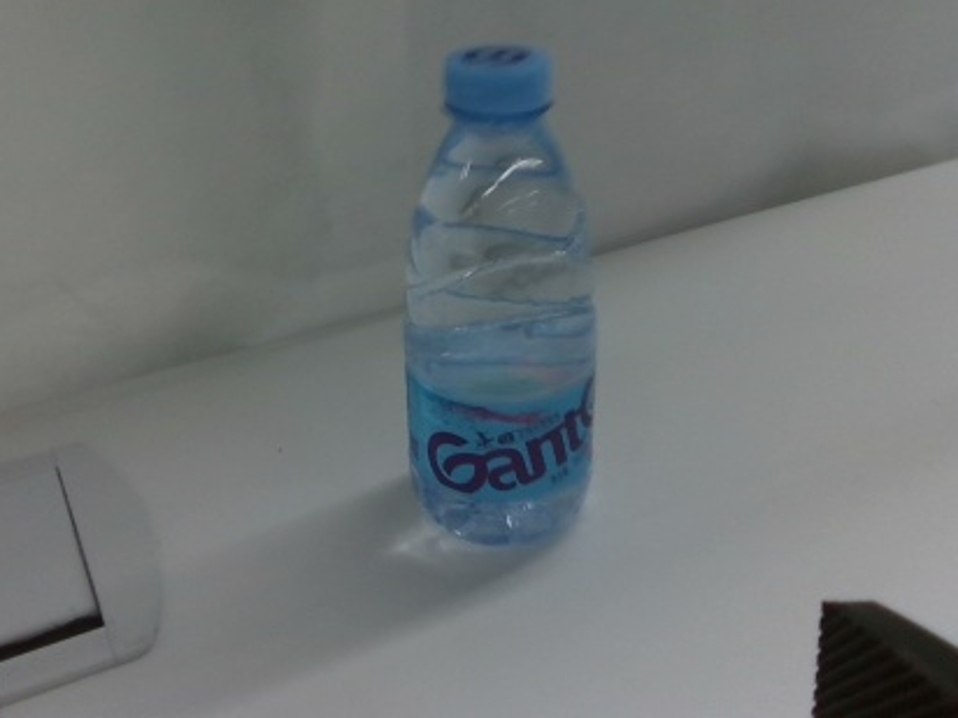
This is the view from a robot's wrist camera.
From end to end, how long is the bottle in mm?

In real life, the bottle is about 165 millimeters long.

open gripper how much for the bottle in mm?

The width across the bottle works out to 58 millimeters.

